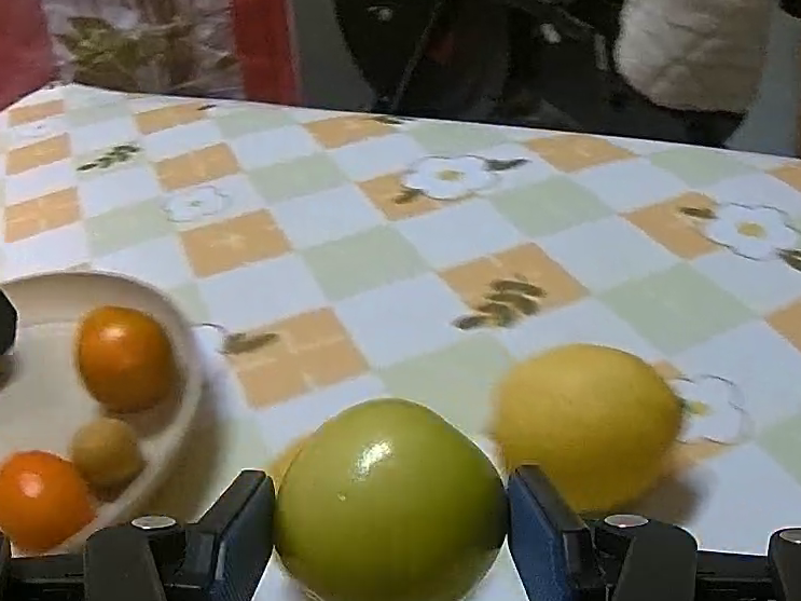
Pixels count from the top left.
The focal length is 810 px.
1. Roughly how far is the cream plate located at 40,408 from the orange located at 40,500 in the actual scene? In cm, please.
The cream plate located at 40,408 and the orange located at 40,500 are 9.3cm apart.
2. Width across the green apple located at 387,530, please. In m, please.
The green apple located at 387,530 is roughly 0.039m across.
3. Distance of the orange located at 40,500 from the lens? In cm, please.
Looking through the camera, the orange located at 40,500 is about 25.8cm away.
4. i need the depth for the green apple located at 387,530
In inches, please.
From the viewpoint of this photo, the green apple located at 387,530 is 5.1in away.
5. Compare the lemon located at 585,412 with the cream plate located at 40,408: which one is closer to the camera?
Of the lemon located at 585,412 and the cream plate located at 40,408, the camera is closer to the lemon.
